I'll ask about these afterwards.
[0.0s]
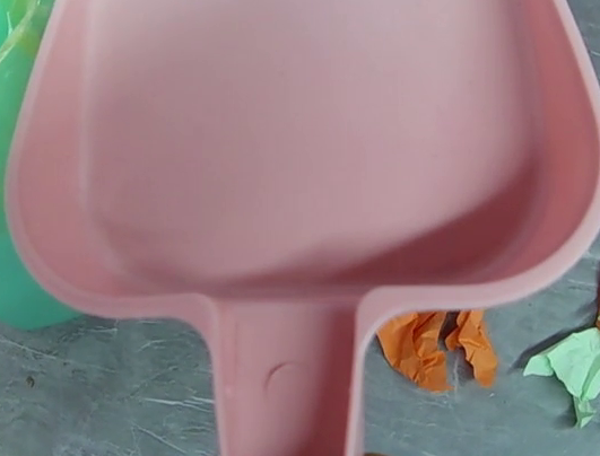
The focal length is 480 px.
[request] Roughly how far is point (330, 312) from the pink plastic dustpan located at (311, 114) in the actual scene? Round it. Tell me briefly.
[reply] Just about 6 centimetres.
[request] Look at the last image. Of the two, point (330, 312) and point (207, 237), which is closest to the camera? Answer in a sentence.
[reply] Point (330, 312) is closer.
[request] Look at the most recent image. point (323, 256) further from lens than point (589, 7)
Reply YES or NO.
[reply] NO
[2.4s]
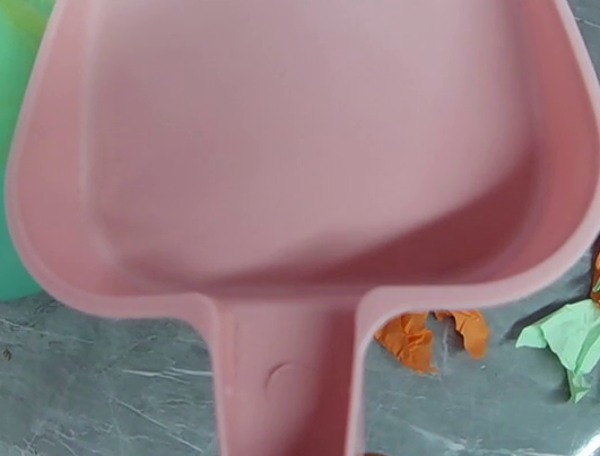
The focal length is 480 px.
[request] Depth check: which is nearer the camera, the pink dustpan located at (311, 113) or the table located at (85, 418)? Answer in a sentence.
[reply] The closer one is the pink dustpan.
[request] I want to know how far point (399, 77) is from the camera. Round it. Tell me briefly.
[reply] Approximately 12 centimetres.
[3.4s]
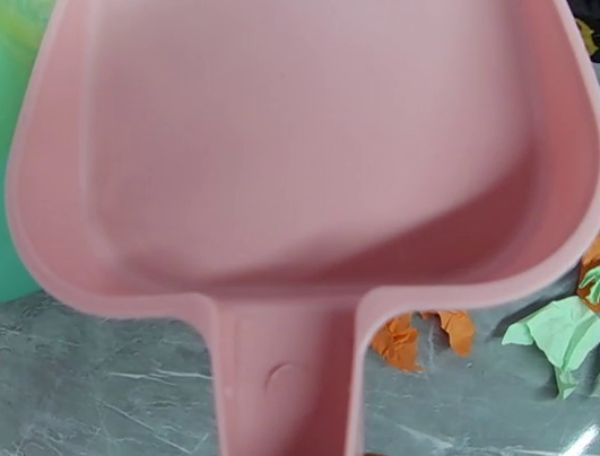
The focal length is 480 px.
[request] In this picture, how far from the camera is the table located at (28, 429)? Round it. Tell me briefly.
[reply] Somewhere near 31 centimetres.
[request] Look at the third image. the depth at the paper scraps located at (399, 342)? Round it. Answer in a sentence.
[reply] It's 34 centimetres away.
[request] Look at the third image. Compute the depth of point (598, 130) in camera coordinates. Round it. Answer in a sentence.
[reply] Its depth is about 8 centimetres.
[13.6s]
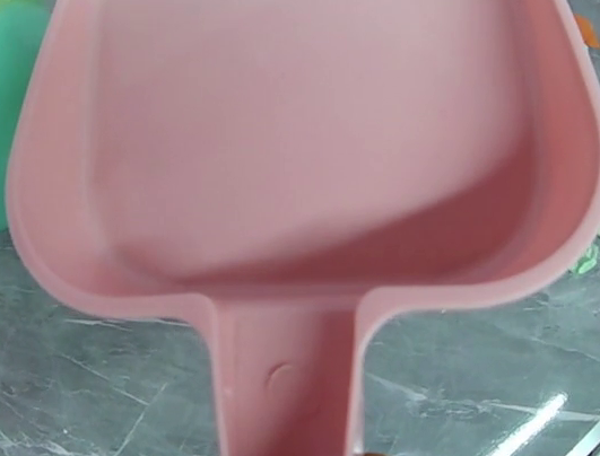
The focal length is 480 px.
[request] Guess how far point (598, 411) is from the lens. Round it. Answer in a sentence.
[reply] That's 31 centimetres.
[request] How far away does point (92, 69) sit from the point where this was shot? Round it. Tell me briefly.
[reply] Maybe 12 centimetres.
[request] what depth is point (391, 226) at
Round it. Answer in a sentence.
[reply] It's roughly 11 centimetres from the lens.
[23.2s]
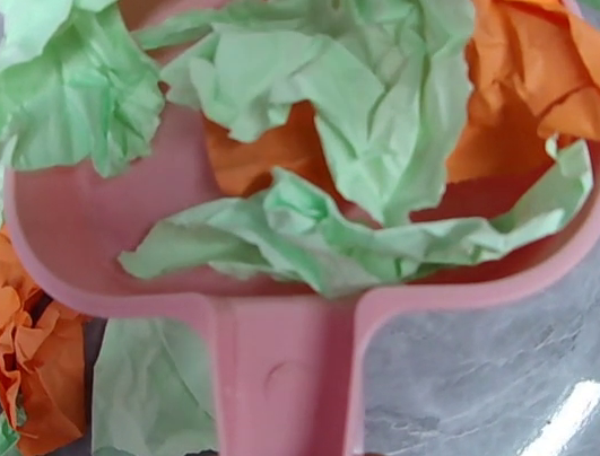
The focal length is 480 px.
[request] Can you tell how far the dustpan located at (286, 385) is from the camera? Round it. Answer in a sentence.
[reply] The depth is 8 centimetres.
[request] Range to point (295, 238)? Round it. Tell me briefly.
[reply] Roughly 9 centimetres.
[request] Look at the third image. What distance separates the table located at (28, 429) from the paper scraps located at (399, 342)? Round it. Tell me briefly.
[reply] roughly 31 centimetres
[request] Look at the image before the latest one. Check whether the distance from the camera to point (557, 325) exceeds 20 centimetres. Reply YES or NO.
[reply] YES
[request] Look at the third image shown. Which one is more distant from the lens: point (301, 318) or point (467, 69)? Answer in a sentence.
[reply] Point (467, 69) is further.
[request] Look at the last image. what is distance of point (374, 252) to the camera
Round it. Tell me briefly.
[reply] Somewhere near 8 centimetres.
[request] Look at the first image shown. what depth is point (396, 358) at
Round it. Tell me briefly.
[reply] 35 centimetres or so.
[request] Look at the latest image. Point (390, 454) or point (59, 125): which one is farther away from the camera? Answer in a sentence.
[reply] That would be point (390, 454).
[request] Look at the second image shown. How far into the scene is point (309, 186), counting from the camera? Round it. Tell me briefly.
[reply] Around 12 centimetres.
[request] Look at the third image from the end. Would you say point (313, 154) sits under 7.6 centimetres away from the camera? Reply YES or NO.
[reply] NO
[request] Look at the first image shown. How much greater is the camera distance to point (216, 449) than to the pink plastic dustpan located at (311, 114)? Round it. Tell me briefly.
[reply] About 21 centimetres.
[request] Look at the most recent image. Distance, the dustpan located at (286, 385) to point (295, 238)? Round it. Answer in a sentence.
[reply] My estimate is 3 centimetres.
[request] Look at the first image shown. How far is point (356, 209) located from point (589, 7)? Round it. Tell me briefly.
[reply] Straight line: 67 centimetres.
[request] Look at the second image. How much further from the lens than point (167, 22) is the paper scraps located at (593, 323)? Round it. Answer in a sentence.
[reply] The gap is 20 centimetres.
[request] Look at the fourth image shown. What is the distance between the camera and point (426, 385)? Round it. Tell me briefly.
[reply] Roughly 31 centimetres.
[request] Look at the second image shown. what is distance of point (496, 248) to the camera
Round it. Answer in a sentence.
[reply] It's 11 centimetres away.
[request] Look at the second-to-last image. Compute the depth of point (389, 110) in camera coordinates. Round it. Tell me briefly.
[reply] Estimated at 12 centimetres.
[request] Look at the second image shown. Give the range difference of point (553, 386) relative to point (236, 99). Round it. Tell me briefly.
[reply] By about 20 centimetres.
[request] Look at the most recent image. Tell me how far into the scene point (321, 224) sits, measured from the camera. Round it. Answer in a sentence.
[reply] I'd estimate 9 centimetres.
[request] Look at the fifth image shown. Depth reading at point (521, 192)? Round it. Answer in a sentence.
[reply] It's about 9 centimetres away.
